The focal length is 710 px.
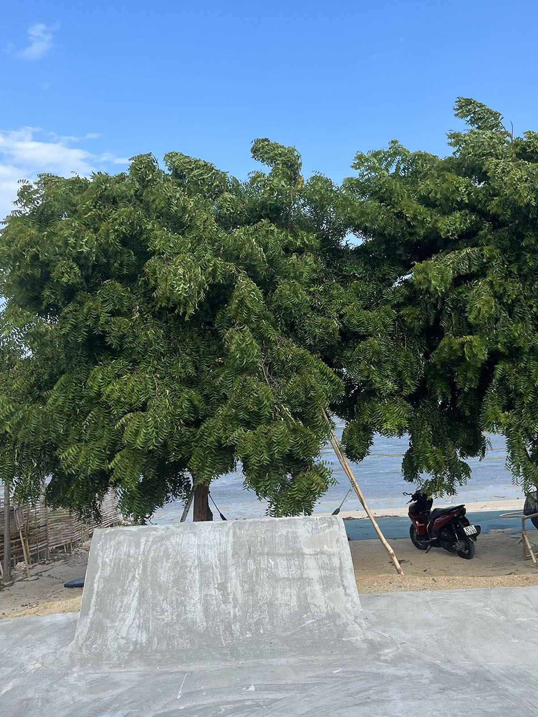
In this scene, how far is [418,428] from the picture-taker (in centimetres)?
989

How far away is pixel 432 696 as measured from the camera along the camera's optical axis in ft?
14.9

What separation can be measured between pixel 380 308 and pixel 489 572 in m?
4.24

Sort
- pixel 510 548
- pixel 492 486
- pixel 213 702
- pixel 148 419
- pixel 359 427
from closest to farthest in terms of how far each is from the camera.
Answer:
1. pixel 213 702
2. pixel 148 419
3. pixel 359 427
4. pixel 510 548
5. pixel 492 486

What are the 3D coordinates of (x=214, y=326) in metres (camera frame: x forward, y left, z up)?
(8.97, 0.69, 0.41)

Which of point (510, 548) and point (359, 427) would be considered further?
point (510, 548)

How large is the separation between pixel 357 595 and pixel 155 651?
1.72 meters

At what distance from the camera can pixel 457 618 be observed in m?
6.00

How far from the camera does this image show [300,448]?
27.1 ft

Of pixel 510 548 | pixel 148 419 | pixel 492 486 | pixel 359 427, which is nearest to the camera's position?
pixel 148 419

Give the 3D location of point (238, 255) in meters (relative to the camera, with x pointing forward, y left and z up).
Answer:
(8.43, 0.36, 1.22)

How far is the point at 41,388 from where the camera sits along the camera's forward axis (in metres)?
9.55

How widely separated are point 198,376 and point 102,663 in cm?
379

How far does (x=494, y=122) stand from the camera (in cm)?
1036

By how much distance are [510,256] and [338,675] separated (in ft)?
20.6

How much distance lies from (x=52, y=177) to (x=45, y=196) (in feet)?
2.59

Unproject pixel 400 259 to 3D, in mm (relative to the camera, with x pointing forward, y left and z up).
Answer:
(10286, -1912, 1436)

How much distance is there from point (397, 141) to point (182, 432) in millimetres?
5594

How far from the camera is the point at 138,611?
19.5 ft

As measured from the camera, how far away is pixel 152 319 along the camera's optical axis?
8552mm

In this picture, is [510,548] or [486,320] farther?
[510,548]

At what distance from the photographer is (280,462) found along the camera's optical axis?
8394 mm

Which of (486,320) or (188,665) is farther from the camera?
(486,320)
